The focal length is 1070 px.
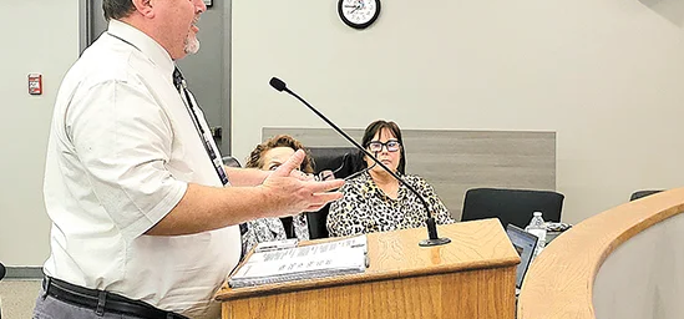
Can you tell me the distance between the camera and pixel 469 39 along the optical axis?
7.21m

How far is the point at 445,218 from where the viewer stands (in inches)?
186

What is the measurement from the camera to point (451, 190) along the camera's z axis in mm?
7053

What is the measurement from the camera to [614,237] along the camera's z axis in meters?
3.81

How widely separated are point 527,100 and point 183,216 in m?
5.51

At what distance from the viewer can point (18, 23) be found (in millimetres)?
7278

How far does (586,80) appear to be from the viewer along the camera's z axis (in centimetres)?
719

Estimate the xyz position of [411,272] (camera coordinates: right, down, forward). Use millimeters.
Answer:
(114, 185, 1777)

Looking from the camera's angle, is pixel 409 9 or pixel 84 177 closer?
pixel 84 177

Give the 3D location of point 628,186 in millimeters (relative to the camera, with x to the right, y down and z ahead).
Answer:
(1888, 177, 7241)

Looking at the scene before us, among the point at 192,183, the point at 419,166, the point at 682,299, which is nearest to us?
the point at 192,183

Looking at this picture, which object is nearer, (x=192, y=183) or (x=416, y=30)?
(x=192, y=183)

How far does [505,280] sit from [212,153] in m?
0.77

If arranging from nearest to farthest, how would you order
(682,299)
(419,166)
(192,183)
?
(192,183) < (682,299) < (419,166)

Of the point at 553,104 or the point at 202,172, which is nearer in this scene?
the point at 202,172

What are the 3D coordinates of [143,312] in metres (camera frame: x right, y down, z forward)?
(-0.39, 0.30, 2.09)

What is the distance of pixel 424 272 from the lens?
1.77 meters

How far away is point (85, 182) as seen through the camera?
2058 millimetres

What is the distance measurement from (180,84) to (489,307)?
85 cm

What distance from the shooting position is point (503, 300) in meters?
1.77

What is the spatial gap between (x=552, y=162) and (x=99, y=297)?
530 centimetres

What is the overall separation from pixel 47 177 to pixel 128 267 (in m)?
0.29

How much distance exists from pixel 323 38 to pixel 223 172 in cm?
500
